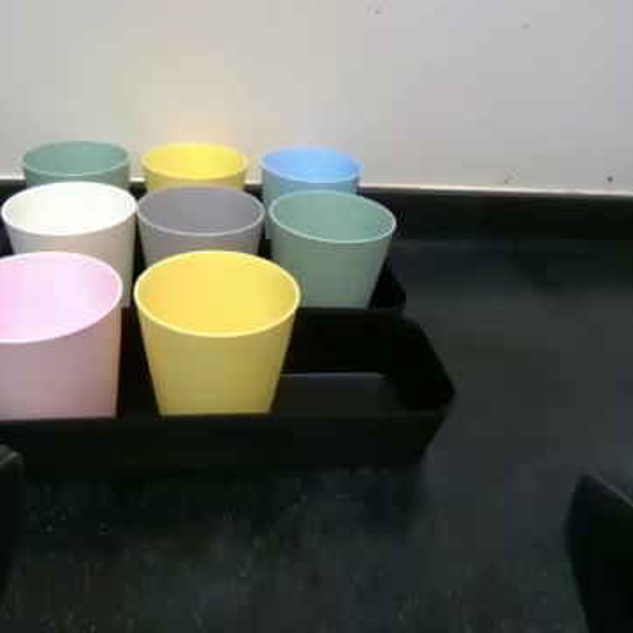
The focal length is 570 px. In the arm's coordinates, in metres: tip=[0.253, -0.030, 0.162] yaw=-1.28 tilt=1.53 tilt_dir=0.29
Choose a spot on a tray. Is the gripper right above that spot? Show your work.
Tray: at (173, 436)
Going straight down, the gripper lands: below the picture
Error right in the picture ~ -0.045 m
Error up in the picture ~ 0.131 m
Picture right, in the arm's axes = (cos(yaw), sin(yaw)) = (cos(-1.28), sin(-1.28)) = (0.287, -0.958)
Picture up, in the arm's axes = (-sin(yaw), cos(yaw)) = (0.958, 0.287)
Move = error right * picture right + error up * picture up = -0.045 * (0.287, -0.958) + 0.131 * (0.958, 0.287) = (0.113, 0.081) m
New position = tip + move = (0.253, -0.030) + (0.113, 0.081) = (0.366, 0.051) m
Distance to move = sqrt(0.113**2 + 0.081**2) = 0.139 m
Lined up (within 0.02 m)? 0.139 >= 0.02, so no
